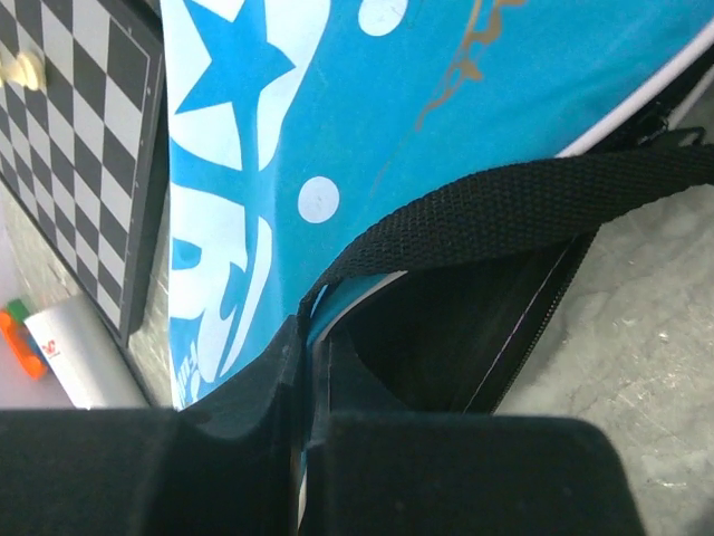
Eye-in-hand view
Q1. From this vantage point, how far off is the blue bag seen at x=433, y=101 (centimetres)?
A1. 15.7cm

Q2. Is the black strap seen at x=544, y=184 nearer to the camera than pixel x=513, y=323, or the other way round?
A2. The black strap seen at x=544, y=184

Q3. How much more distant than pixel x=527, y=27 is pixel x=634, y=405 (centimetres)?
A3. 3.7cm

Q4. Is pixel x=180, y=273 at a shallower depth than pixel x=537, y=93? Return a boolean.
A4. False

